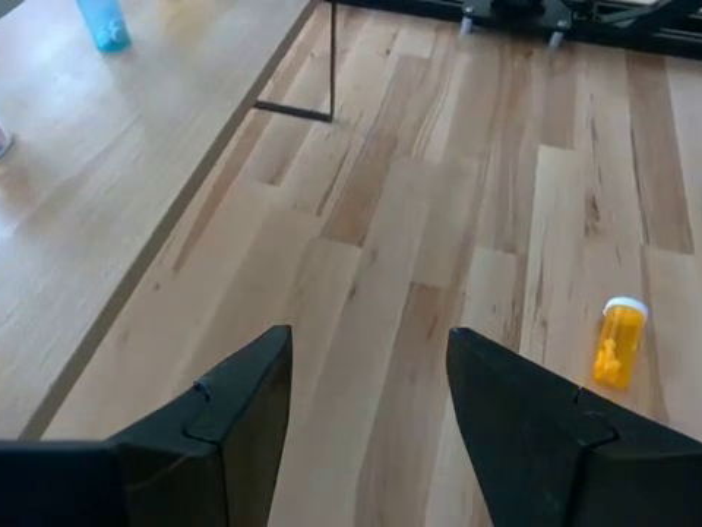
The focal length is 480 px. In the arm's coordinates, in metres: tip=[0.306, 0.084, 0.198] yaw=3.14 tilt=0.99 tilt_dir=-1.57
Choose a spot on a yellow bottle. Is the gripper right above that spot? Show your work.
Yellow bottle: at (626, 309)
Going straight down, the gripper lands at: (357, 513)
Gap right in the image ≈ 0.197 m
Gap up in the image ≈ 0.127 m
Image right, in the arm's axes = (cos(yaw), sin(yaw)) = (cos(3.14), sin(3.14)) = (-1.000, 0.002)
Image up, in the arm's axes = (-sin(yaw), cos(yaw)) = (-0.002, -1.000)
Move = gap right × image right + gap up × image up = 0.197 × (-1.000, 0.002) + 0.127 × (-0.002, -1.000) = (-0.197, -0.127) m
Goal = tip + move = (0.306, 0.084) + (-0.197, -0.127) = (0.109, -0.043) m
Length of the move = √((-0.197)² + (-0.127)²) = 0.234 m
Lined up (within 0.02 m)? 0.234 ≥ 0.02, so no
